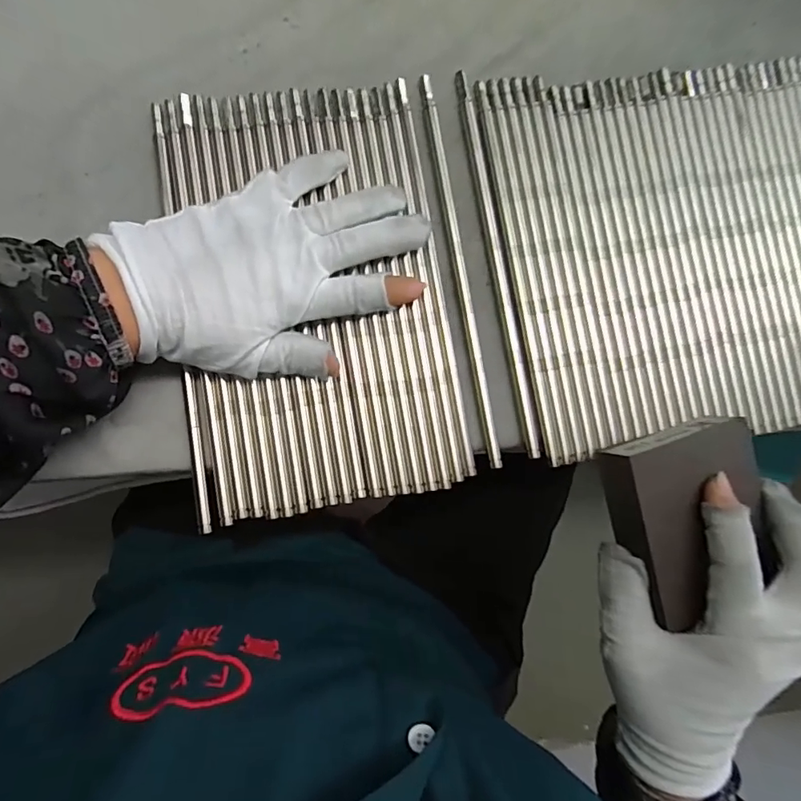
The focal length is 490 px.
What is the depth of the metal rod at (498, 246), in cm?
29.3
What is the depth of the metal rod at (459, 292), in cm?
28.9
